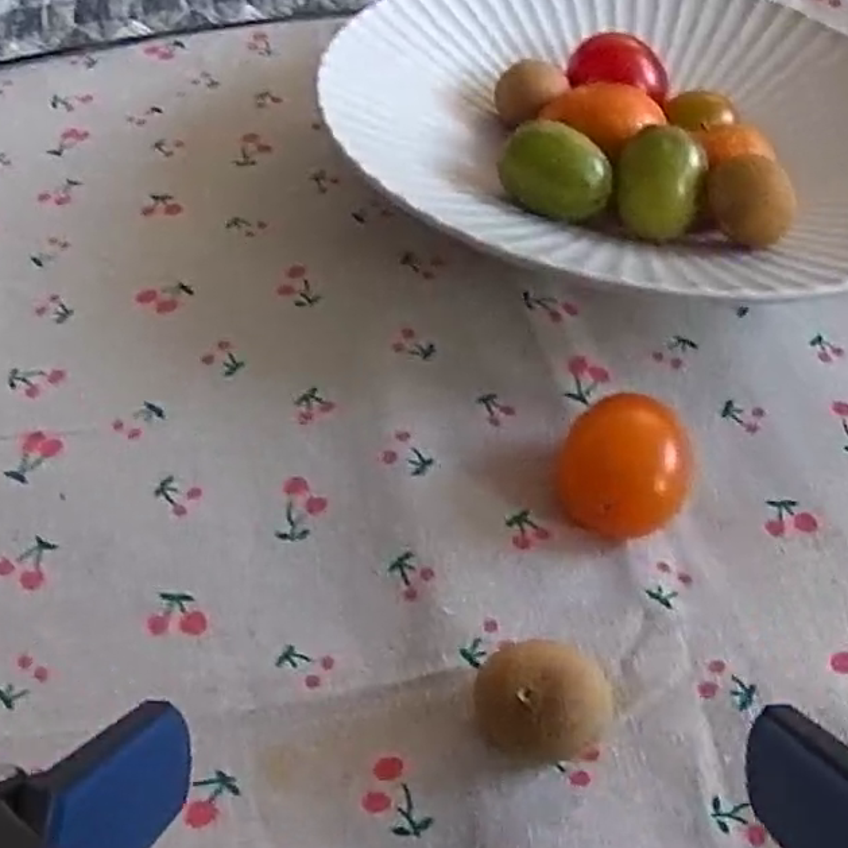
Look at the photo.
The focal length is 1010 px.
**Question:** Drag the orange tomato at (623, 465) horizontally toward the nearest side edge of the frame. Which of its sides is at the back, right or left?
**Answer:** left

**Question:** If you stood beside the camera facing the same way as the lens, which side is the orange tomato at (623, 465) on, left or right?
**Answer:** right

